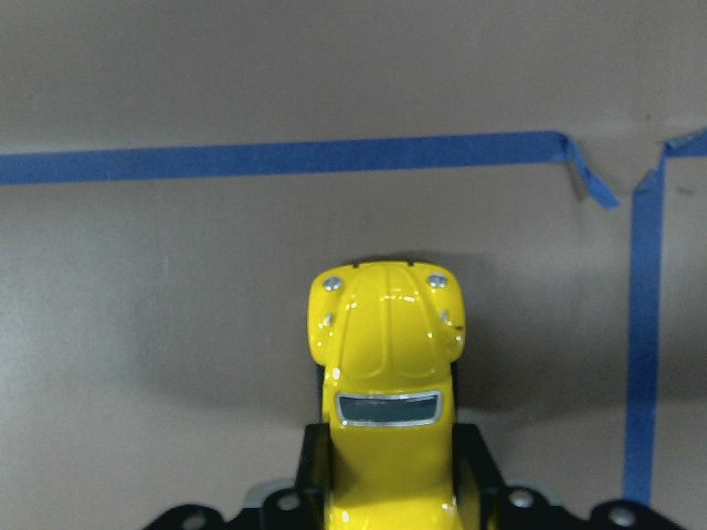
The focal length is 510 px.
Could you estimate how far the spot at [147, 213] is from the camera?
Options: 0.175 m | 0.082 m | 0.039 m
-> 0.175 m
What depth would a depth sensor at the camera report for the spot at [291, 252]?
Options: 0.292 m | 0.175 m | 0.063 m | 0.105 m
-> 0.175 m
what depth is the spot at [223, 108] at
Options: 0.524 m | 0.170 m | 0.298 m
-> 0.170 m
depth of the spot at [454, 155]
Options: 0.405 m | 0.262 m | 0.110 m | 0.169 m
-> 0.169 m
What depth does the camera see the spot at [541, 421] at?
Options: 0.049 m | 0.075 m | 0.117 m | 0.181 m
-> 0.181 m
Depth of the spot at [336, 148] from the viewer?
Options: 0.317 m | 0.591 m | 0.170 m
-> 0.170 m
